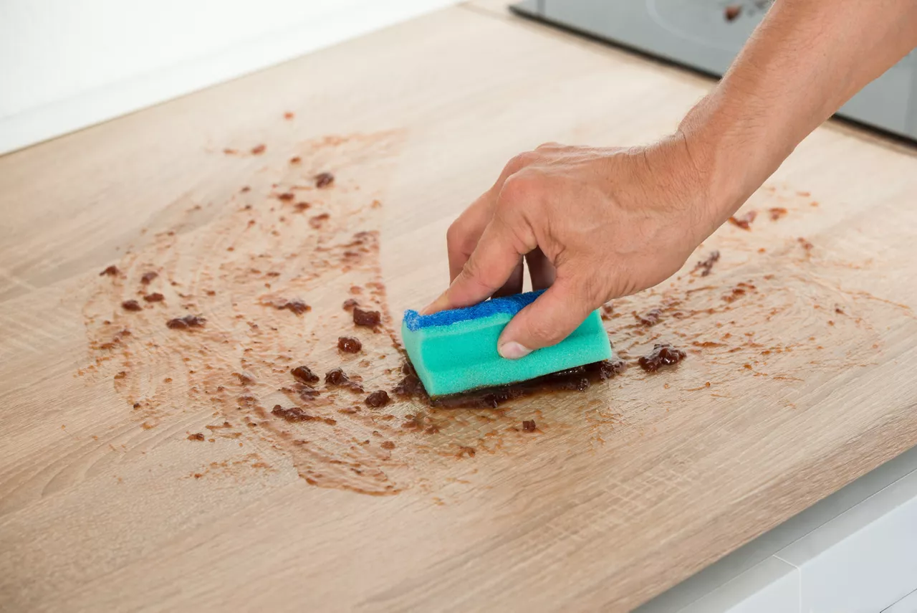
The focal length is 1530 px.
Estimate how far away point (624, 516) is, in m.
0.626
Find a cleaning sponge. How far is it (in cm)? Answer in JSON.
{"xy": [475, 347], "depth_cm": 68.0}
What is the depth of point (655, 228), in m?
0.642
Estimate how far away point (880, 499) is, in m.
0.632
